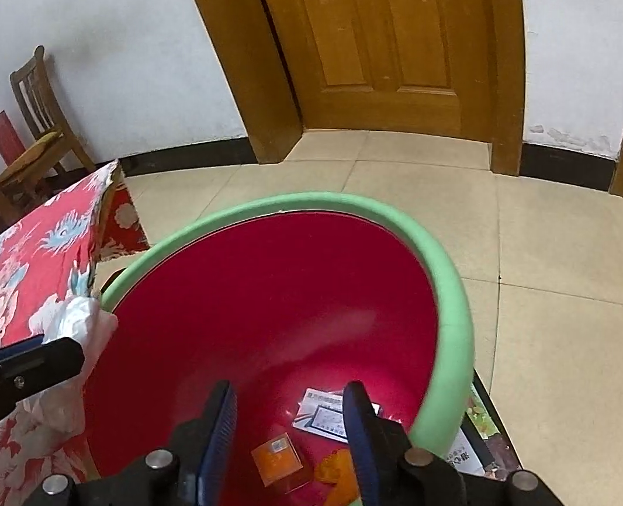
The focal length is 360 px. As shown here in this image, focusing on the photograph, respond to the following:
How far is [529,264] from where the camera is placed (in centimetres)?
80.2

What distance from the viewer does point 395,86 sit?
1244 millimetres

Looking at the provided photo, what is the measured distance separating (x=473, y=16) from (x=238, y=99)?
882 mm

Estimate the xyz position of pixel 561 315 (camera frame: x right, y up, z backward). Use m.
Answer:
(0.588, -0.125, -0.682)

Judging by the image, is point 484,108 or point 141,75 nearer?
point 484,108

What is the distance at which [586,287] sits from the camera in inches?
27.92

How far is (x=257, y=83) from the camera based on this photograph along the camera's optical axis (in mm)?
1230

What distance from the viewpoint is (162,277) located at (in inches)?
10.55

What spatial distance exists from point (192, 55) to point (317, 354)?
124.5cm

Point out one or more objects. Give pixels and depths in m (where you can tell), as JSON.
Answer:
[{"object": "orange packet", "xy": [277, 460], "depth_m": 0.312}, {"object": "orange net wrapper", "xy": [337, 474]}, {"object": "white card", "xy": [324, 417], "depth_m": 0.360}]

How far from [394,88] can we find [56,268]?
130.7 centimetres

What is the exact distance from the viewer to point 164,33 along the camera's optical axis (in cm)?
109.4

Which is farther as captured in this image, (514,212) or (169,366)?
(514,212)

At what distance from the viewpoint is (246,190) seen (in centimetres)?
132.4

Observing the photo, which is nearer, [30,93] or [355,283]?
[355,283]

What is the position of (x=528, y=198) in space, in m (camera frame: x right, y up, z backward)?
(0.670, 0.187, -0.965)

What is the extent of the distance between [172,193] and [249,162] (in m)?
0.366

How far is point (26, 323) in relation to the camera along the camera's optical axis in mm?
205
